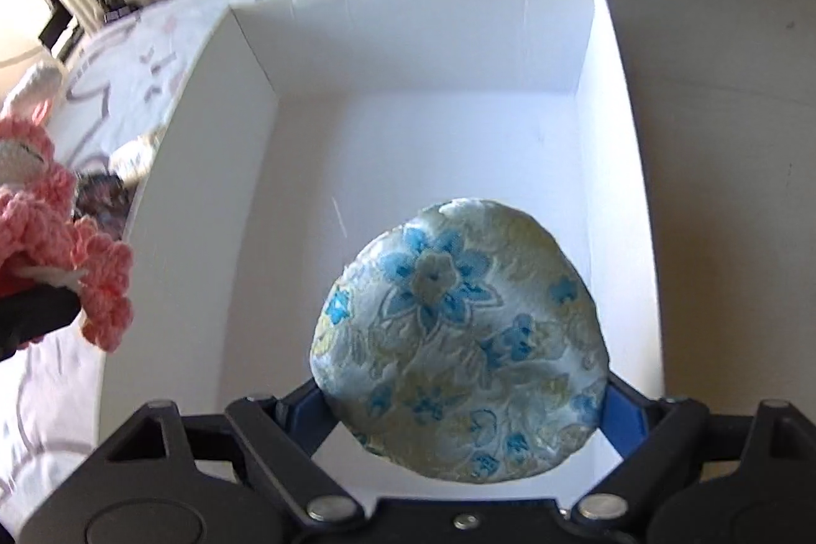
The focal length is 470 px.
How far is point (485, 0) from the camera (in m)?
0.273
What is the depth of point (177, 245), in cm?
24.0
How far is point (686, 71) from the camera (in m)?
0.572
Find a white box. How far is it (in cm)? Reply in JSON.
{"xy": [345, 109], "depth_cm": 35.6}
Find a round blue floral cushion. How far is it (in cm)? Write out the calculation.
Position in the image: (459, 350)
Edges: (344, 422), (583, 284)
Span in pixels = √((583 − 344)² + (422 − 284)²) = 276 px
Actual span ≈ 7.2 cm
Distance from the camera = focal length × actual span / span in pixels = 470 × 7.2 / 276 = 12.3 cm
